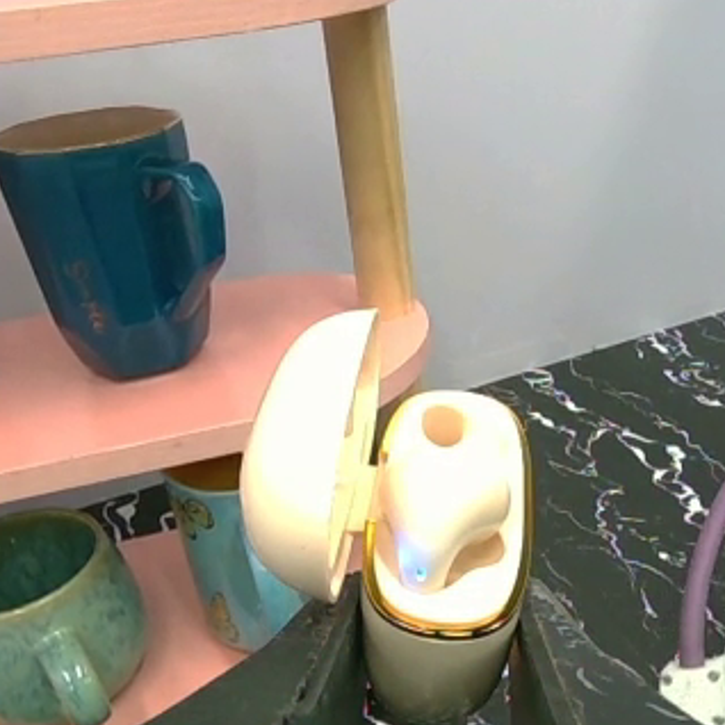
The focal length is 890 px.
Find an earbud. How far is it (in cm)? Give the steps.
Pixel: (441, 493)
Endpoints: (391, 527), (508, 498)
Size in pixels = √((508 - 391)² + (527 - 498)²) = 121 px
True size ≈ 1.7 cm
Distance from the camera = focal length · true size / size in pixels = 890 · 1.7 / 121 = 12.5 cm
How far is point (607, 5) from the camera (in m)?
0.69
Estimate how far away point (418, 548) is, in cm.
11.6
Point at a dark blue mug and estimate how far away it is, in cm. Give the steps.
Pixel: (117, 213)
Endpoints: (78, 112), (181, 366)
Size in pixels = √((181 - 78)² + (366 - 112)²) = 274 px
True size ≈ 12.1 cm
Distance from the camera = focal length · true size / size in pixels = 890 · 12.1 / 274 = 39.3 cm
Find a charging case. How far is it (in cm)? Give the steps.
Pixel: (436, 648)
Endpoints: (281, 361), (512, 634)
Size in pixels = √((512 - 281)² + (634 - 361)²) = 358 px
True size ≈ 5.0 cm
Distance from the camera = focal length · true size / size in pixels = 890 · 5.0 / 358 = 12.4 cm
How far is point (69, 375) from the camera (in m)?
0.44
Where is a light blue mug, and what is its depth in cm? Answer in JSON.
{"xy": [224, 557], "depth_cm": 45.7}
